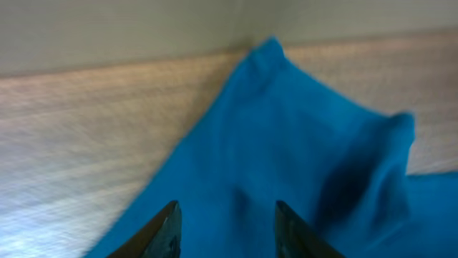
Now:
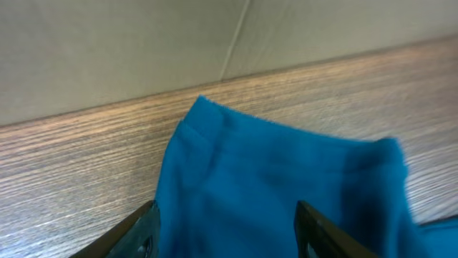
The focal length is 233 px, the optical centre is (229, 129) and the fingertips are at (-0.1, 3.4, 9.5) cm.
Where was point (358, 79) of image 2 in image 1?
[349, 61]
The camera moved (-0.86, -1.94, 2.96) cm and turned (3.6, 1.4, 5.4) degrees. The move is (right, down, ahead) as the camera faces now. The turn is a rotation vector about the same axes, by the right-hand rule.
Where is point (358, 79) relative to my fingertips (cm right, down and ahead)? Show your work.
Match in image 1: (349, 61)
Lens distortion: small
With the camera's turn undone = (349, 61) rotated by (-3.6, -1.4, -5.4) degrees = (334, 67)
Disparity in x = 334 - 358 = -24 px
Pixels from centre = 334 - 229 = 105 px
Depth = (focal length * move right - pixels from centre * move ahead) / disparity = (233 * (-0.86) - 105 * 2.96) / (-24) = (-200.38 - 310.8) / (-24) = -511.18 / (-24) = 21.3 cm
Right of the camera = (x - centre x) * depth / focal length = (358 - 229) * 21.3 / 233 = 11.8 cm
Down from the camera = (y - centre y) * depth / focal length = (79 - 129) * 21.3 / 233 = -4.6 cm
From the fingertips = (right, down, depth) - fingertips = (11.8, -4.6, 21.3) - (-0.1, 3.4, 9.5) = (11.9, -8.0, 11.8) cm
Would closing now pinch that exact spot? no
